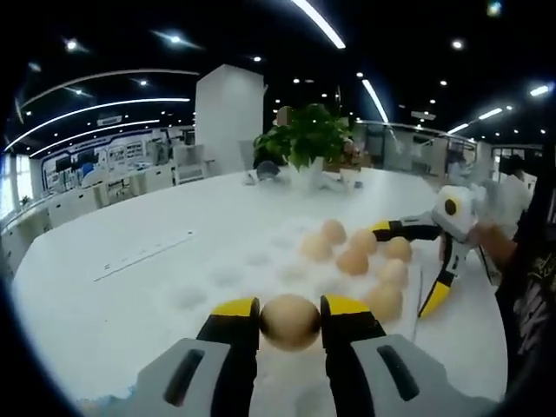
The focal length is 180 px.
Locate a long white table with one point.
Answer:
(104, 287)

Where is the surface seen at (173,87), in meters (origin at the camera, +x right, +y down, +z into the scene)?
(-2.639, -2.922, 2.982)

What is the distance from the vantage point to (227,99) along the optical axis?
2681mm

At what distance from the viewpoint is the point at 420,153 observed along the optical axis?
4.27m

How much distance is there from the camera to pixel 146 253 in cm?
26.8

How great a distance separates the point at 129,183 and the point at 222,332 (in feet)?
10.62

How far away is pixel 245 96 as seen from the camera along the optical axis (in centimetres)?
294.3

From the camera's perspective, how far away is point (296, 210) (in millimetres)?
489

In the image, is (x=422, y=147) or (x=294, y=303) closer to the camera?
(x=294, y=303)

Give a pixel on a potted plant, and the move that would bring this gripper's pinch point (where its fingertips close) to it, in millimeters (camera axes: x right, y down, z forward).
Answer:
(304,139), offset (67, -297, 469)

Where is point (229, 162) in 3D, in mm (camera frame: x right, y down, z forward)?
(-973, -865, 3030)

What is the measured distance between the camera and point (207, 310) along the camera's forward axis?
0.467 ft

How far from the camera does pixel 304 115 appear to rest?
0.61 m

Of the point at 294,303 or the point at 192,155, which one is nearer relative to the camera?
the point at 294,303

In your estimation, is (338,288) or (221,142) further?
(221,142)

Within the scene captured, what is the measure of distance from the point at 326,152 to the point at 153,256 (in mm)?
632

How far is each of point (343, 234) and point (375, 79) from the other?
4494mm

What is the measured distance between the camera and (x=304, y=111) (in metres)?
0.61

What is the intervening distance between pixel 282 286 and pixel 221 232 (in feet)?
0.75
